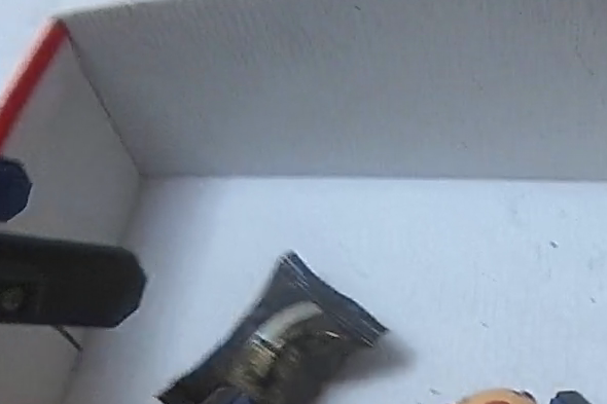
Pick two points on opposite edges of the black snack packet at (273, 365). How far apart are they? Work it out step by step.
Actual size ≈ 3.9 cm
Endpoints: (234, 330), (314, 401)
Size in the image = √((314 − 234)² + (401 − 330)²) = 107 px
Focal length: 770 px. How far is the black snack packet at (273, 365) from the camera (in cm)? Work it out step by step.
Depth = focal length × actual size / size in the image = 770 × 3.9 / 107 = 28.1 cm
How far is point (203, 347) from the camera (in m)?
0.31
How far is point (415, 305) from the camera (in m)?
0.30
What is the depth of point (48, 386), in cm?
29.0
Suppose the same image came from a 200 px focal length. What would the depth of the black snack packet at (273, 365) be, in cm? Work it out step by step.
Depth = focal length × actual size / size in the image = 200 × 3.9 / 107 = 7.3 cm
